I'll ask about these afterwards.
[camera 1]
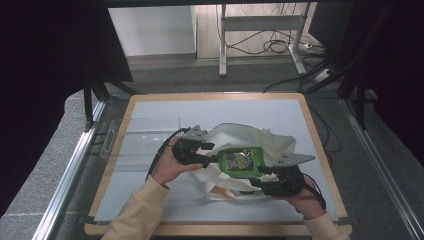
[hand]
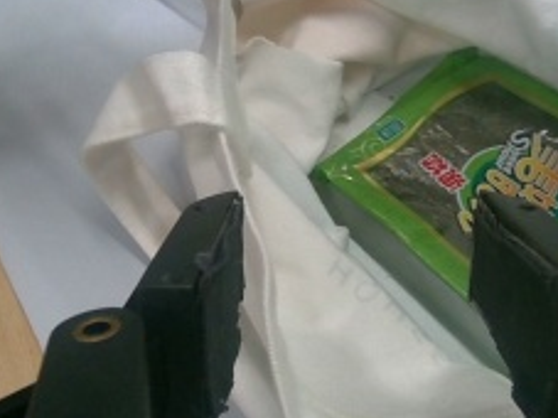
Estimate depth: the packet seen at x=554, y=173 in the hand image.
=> 208 mm
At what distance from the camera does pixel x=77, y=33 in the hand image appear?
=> 377 mm
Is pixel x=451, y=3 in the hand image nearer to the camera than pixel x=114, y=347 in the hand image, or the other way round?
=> pixel x=114, y=347 in the hand image
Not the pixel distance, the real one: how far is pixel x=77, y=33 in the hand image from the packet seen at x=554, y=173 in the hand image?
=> 320 mm
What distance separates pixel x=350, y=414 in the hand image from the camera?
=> 162 mm
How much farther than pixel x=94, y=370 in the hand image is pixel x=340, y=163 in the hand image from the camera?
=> 167 mm
